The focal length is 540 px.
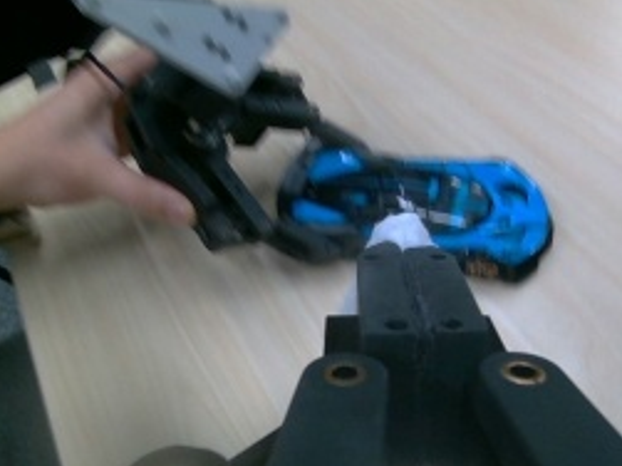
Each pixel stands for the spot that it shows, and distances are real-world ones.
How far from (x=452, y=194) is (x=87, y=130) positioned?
7.78 inches

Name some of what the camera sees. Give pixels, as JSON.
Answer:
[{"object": "white tuft", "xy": [400, 229]}]

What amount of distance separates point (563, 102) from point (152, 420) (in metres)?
0.32

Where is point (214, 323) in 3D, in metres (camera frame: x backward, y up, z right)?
(-0.314, -0.052, -0.055)

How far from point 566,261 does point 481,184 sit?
0.201ft

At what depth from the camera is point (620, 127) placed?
0.32m

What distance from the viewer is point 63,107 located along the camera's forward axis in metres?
0.29

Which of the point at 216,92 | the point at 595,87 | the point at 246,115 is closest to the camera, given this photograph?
the point at 216,92

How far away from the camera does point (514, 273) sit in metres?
0.27

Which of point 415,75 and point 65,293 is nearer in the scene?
point 65,293

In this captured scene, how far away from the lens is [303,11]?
48.3 centimetres

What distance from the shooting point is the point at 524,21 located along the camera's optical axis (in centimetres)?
40.2

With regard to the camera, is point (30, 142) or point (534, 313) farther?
point (30, 142)

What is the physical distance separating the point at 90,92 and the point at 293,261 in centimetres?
14.2

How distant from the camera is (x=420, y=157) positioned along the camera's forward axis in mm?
347

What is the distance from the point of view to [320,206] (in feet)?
1.02

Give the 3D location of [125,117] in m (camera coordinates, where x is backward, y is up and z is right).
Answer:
(-0.297, 0.061, -0.098)

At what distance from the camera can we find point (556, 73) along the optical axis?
361 millimetres
